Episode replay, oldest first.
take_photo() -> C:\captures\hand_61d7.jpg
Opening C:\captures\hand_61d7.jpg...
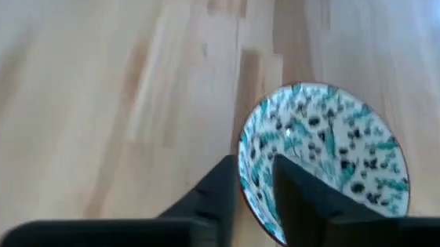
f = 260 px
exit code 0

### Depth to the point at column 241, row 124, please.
8.9 inches

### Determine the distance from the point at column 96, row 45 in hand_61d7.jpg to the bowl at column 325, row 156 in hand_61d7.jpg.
8.8 inches

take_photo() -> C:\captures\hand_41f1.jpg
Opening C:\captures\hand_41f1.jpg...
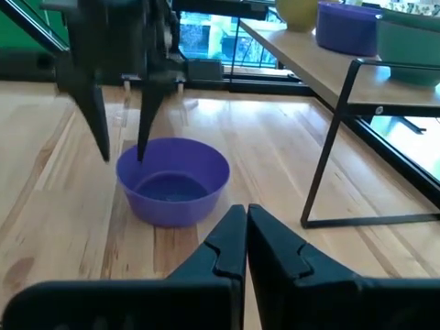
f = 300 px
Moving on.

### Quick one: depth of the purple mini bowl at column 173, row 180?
14.4 inches

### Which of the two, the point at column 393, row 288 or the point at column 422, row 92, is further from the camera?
The point at column 422, row 92

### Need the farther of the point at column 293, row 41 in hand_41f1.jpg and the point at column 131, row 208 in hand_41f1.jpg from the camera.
The point at column 293, row 41 in hand_41f1.jpg

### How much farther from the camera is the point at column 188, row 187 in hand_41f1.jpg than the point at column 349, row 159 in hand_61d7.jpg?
6.3 inches

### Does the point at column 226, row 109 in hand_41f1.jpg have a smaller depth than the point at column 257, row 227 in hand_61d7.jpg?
No

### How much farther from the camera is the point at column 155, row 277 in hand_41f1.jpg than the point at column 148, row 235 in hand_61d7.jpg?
8.7 inches

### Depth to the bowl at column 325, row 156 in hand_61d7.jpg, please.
8.1 inches

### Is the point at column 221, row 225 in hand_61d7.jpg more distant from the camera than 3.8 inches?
No

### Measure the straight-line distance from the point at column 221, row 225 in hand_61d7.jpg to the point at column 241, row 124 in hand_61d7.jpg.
6.5 inches

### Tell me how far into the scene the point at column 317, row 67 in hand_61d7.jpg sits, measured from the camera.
10.3 inches

